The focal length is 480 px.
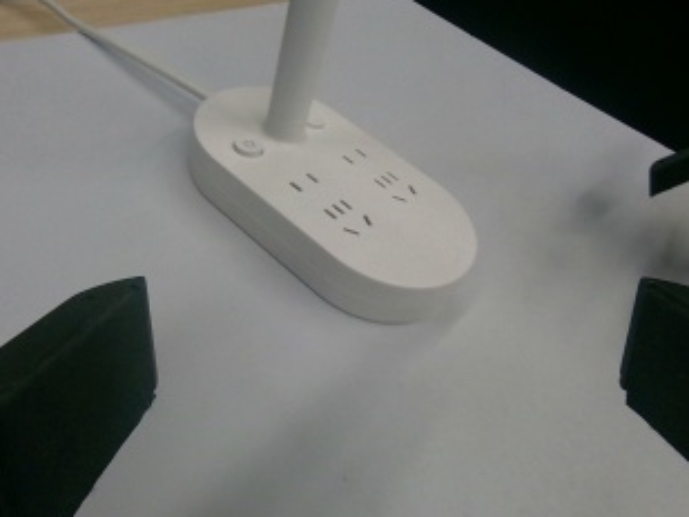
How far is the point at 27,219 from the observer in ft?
0.740

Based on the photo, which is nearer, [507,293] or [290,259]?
[290,259]

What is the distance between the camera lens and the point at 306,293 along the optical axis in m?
0.243

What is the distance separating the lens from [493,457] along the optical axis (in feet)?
0.694

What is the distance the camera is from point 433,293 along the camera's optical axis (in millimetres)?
232

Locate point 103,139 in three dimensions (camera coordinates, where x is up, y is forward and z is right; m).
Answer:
(0.069, 0.278, -0.140)

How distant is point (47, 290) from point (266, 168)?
0.116 meters

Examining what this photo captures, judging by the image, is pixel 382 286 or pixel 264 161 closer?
pixel 382 286

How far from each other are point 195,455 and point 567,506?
0.157 m

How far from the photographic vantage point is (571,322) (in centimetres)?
28.6

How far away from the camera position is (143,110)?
30.6cm

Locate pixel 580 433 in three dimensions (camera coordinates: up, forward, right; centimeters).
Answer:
(-8.5, 23.3, 11.5)

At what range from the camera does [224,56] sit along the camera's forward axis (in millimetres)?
380

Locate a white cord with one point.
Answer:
(117,47)

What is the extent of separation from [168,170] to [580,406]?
0.839ft

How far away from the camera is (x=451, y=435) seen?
213 mm

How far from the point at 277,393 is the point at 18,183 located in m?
0.168

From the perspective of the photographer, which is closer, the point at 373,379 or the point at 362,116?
the point at 373,379
